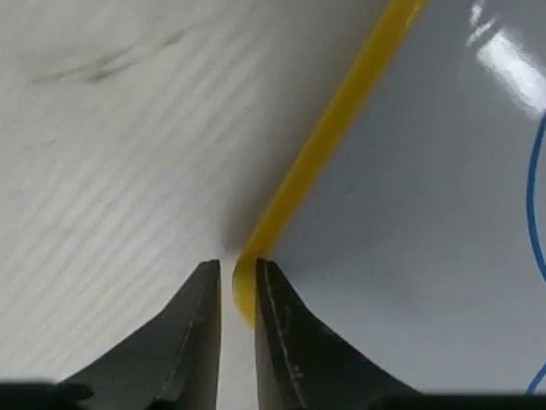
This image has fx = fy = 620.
Depth to point (395, 290), please. (in cm)
=> 15.1
Depth reading at point (482, 196) (cm)?
=> 13.5
So how far away from us is point (87, 57) in this picture (cm)?
=> 13.4
How far is point (243, 201) from where the picture was taken (cm)?
=> 14.6
Find the depth of point (340, 166). (in cm)
=> 13.7
